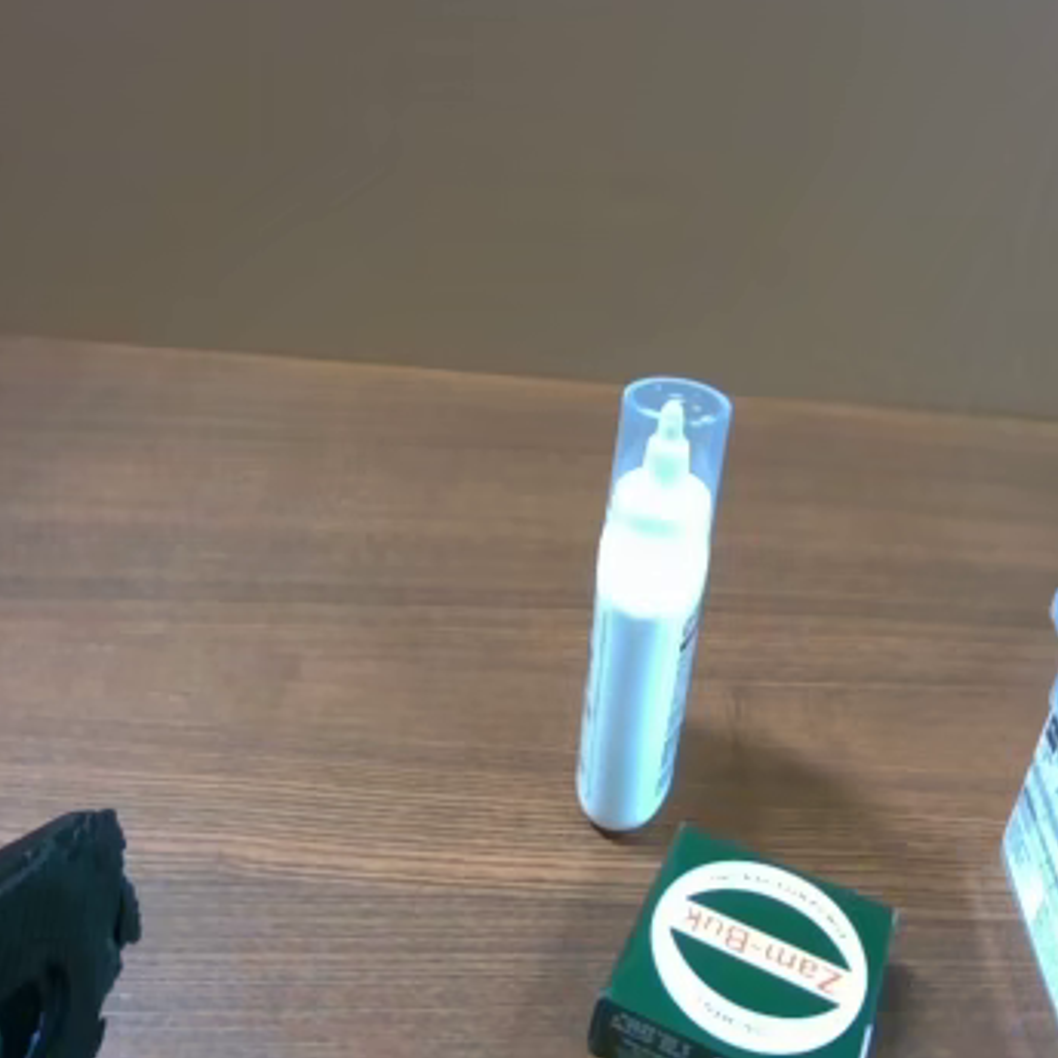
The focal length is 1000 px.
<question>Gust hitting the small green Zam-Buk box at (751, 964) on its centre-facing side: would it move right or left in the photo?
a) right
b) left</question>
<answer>a</answer>
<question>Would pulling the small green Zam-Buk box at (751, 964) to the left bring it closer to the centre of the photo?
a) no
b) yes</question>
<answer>b</answer>
